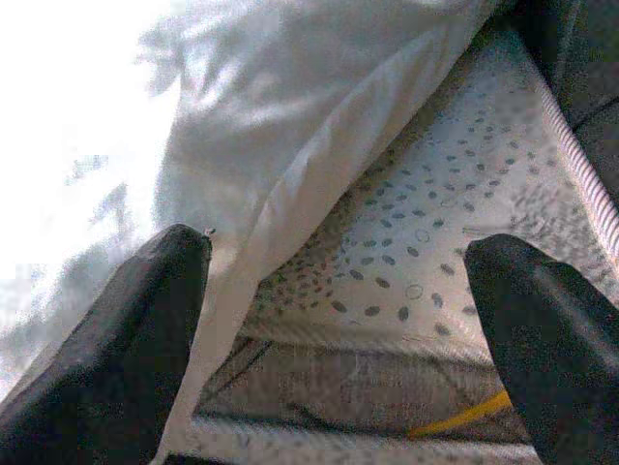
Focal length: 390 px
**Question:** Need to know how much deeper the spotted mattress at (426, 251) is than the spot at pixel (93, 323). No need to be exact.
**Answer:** About 16 cm.

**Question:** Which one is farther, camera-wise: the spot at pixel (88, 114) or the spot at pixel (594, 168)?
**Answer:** The spot at pixel (594, 168).

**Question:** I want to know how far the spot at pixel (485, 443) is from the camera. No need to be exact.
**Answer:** About 19 cm.

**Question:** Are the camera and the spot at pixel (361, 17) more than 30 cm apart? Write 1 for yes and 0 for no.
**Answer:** 0

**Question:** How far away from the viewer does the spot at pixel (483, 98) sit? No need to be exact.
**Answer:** About 34 cm.

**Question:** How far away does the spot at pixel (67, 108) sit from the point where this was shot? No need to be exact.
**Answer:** About 11 cm.

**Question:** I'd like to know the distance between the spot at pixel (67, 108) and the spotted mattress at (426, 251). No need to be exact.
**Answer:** About 18 cm.

